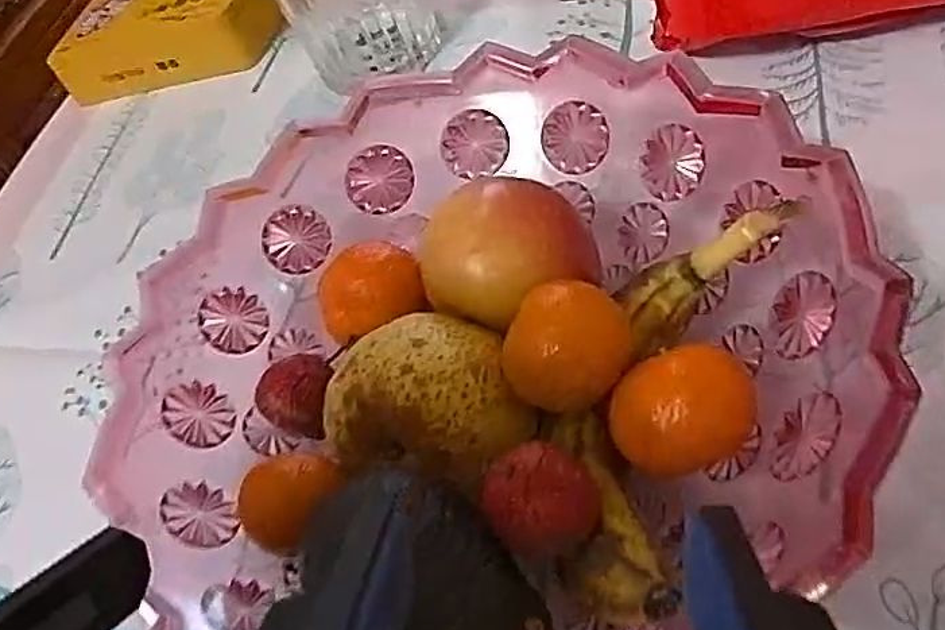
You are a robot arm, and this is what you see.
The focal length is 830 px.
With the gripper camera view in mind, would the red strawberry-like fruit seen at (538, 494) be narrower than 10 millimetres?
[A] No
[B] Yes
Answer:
[A] No
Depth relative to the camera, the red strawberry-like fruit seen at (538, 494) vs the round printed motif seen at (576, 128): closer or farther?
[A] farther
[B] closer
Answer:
[B] closer
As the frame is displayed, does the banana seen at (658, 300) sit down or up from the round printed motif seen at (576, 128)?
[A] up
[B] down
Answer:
[B] down
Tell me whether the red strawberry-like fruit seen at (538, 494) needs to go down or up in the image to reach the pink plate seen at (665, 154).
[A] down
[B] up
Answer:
[B] up
